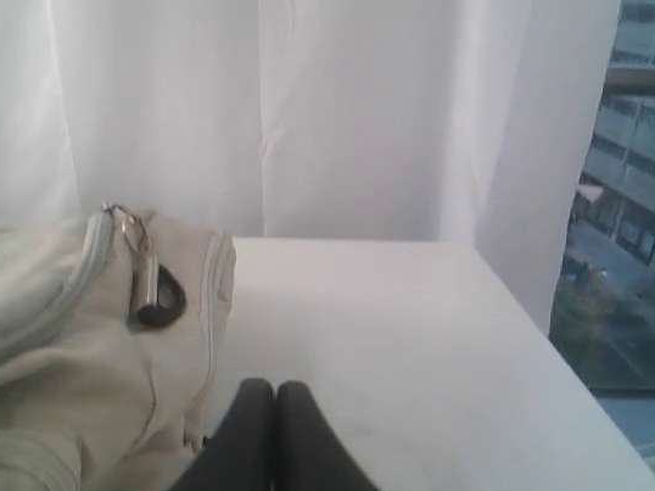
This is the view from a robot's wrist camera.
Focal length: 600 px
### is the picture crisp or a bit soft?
a bit soft and hazy

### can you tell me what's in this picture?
a beige fabric bag with a zipper sits on the left of a white table, with white curtains behind it, a window view of a building on the right, and dark gripper fingers at the bottom.

### Need the left-right offset of the duffel bag seen at <22, 367> wrt the fingertips. (in centimeters)
In the left-right direction, the duffel bag seen at <22, 367> is displaced from the claw by 10.6cm to the left.

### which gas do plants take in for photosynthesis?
carbon dioxide

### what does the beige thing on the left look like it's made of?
fabric, maybe canvas

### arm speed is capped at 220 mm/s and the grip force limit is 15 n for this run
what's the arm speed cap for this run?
220 mm/s

